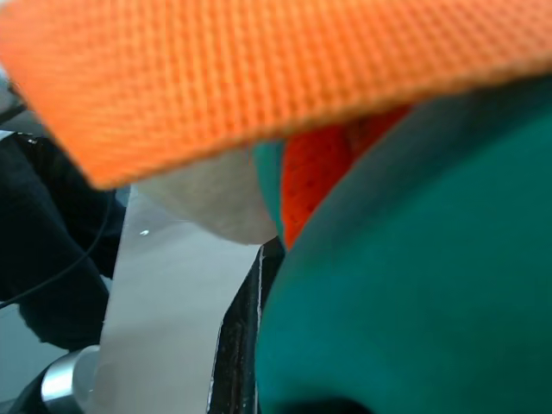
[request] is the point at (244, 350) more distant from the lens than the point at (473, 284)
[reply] Yep
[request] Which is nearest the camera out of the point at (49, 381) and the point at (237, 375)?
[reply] The point at (237, 375)
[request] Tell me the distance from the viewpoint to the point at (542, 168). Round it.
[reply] 0.04 meters
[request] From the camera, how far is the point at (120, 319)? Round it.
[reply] 0.31 meters
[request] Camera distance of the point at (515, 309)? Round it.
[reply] 0.04 meters
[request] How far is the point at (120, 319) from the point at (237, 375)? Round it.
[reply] 0.29 meters
